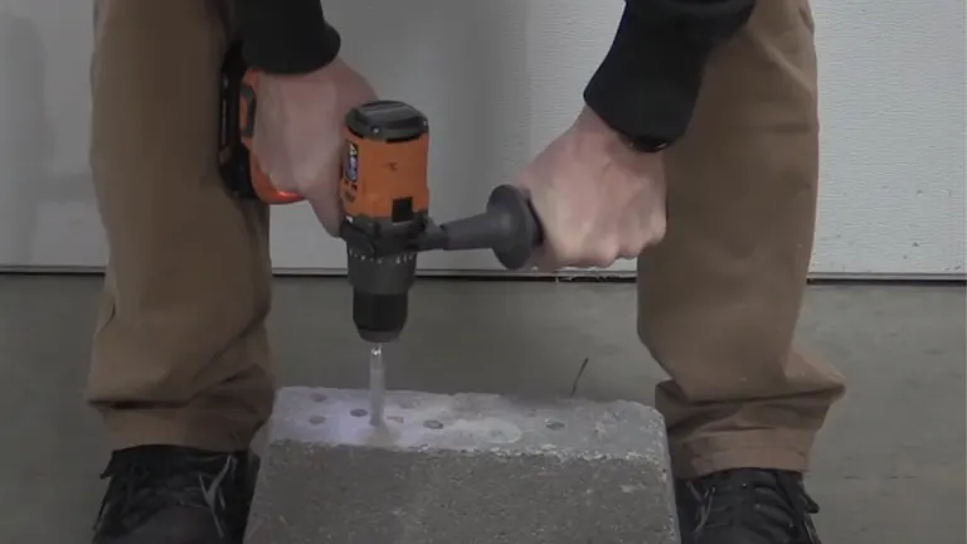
Work out which of the cordless drill and the surface at (938, 19) is closer to the camera.
=> cordless drill
How far away from the viewer does the drill bit sit (meters)? Digits only.
=> 1.73
Compute the depth of the surface at (44, 419) in camera coordinates. Answer in meters. Digits only.
=> 2.22
Estimate how far from the lens the surface at (661, 13) is. Answer in meters. Digits only.
=> 1.60
